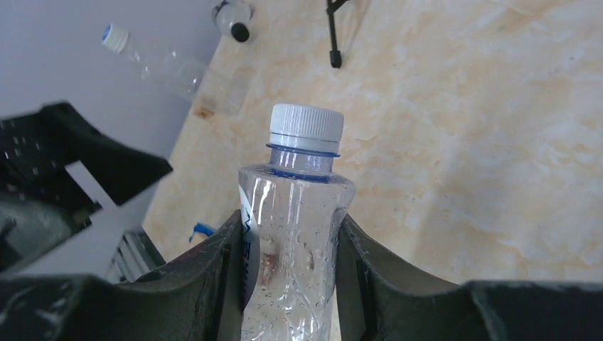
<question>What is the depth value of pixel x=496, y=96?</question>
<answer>Approx. 10.3 inches.</answer>
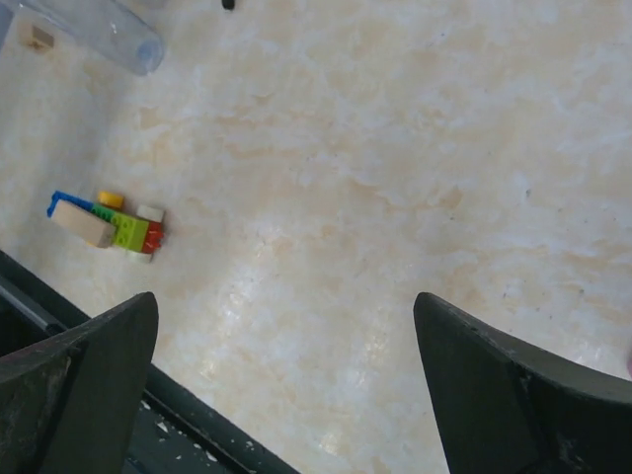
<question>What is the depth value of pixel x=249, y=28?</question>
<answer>Approx. 17.9 inches.</answer>
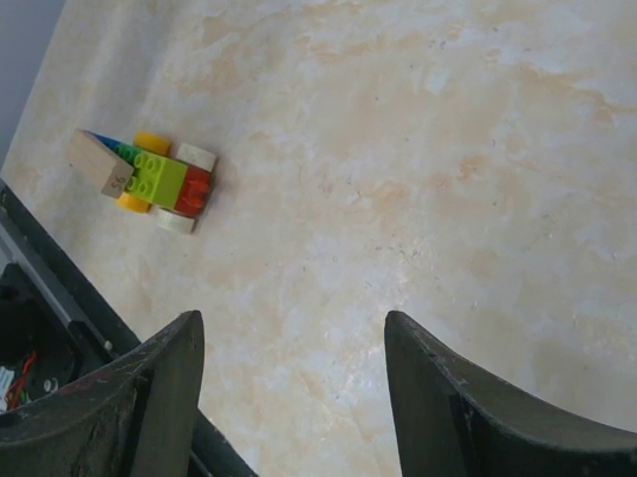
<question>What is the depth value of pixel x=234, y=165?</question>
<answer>Approx. 14.3 inches.</answer>
